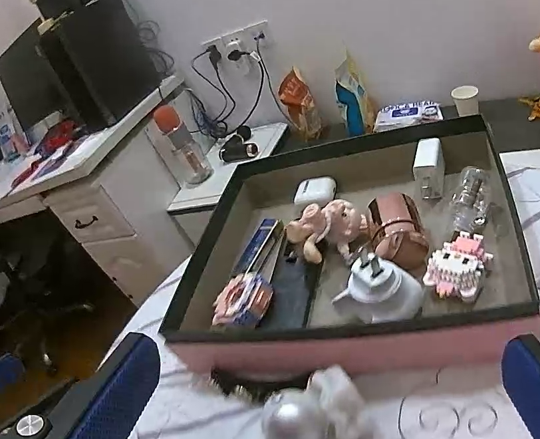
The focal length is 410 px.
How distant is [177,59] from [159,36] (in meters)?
0.105

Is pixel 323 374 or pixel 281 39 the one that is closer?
pixel 323 374

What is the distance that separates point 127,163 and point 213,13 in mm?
536

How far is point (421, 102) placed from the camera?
1116 mm

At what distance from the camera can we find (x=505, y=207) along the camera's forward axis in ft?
0.950

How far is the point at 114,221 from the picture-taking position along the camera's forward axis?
111.8 centimetres

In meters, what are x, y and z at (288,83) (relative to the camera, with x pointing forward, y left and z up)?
(1.159, -0.049, 0.398)

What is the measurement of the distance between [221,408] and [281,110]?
1.148 meters

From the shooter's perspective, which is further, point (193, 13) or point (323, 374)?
point (193, 13)

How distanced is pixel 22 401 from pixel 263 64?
5.764 ft

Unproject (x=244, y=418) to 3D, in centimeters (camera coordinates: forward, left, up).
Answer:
(28.8, 2.3, -15.2)

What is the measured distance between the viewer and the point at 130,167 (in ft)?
3.732

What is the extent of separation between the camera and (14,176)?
4.775 feet

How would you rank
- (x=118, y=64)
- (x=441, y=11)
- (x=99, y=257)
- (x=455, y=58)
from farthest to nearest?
(x=99, y=257)
(x=118, y=64)
(x=455, y=58)
(x=441, y=11)

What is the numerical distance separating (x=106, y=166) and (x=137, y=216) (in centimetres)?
17.4

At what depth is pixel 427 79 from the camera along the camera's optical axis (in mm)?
1086

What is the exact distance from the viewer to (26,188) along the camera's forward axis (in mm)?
1169

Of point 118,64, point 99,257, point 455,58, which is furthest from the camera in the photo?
point 99,257

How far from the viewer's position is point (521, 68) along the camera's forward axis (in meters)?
0.944

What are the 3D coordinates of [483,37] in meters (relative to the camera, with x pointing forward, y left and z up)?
(0.936, -0.571, 0.508)

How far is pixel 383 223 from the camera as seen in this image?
0.324 metres

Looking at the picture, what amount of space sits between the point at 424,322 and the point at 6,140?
92.25 inches

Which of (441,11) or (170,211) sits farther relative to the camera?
(170,211)
